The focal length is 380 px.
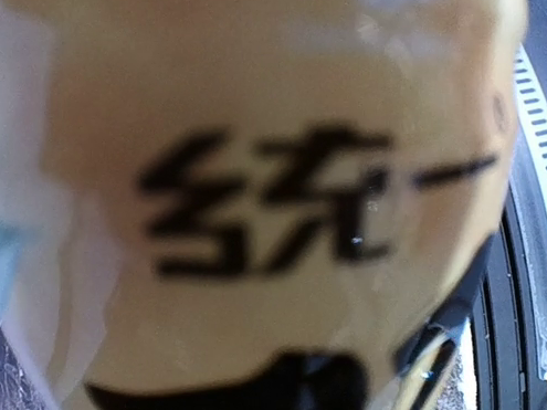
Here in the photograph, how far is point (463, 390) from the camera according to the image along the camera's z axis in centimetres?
26.9

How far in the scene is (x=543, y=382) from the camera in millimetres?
251

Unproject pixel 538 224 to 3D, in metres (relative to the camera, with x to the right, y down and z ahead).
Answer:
(0.233, 0.020, 0.278)

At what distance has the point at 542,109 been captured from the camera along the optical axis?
292 millimetres

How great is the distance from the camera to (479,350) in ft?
0.895

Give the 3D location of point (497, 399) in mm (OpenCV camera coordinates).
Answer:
(195, 169, 260)

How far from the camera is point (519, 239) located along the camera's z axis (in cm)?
28.0

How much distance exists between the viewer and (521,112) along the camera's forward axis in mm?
296

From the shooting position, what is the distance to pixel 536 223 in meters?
0.278

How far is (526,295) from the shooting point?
0.270 m

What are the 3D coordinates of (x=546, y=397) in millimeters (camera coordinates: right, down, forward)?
(244, 172, 247)

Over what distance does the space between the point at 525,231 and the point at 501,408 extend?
15.5 centimetres

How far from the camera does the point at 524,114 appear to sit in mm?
296

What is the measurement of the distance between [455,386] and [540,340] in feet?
0.280
